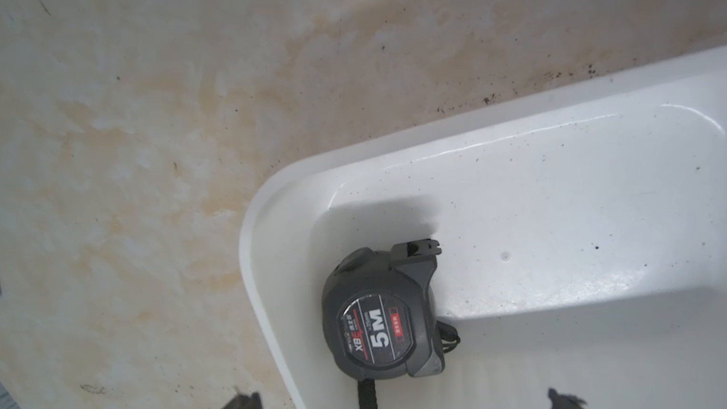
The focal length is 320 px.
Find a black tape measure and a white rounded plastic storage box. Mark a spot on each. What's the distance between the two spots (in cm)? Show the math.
Black tape measure: at (385, 334), depth ≈ 16.9 cm
White rounded plastic storage box: at (625, 204), depth ≈ 16.6 cm
Offset in the image plane ≈ 14.1 cm
Depth offset = 16.9 - 16.6 = 0.3 cm
Straight-line distance = √(offset in the image plane² + depth offset²) = √(14.1² + 0.3²) = 14.1 cm
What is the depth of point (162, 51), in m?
0.181
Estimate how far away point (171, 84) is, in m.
0.186
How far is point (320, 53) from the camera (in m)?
0.167
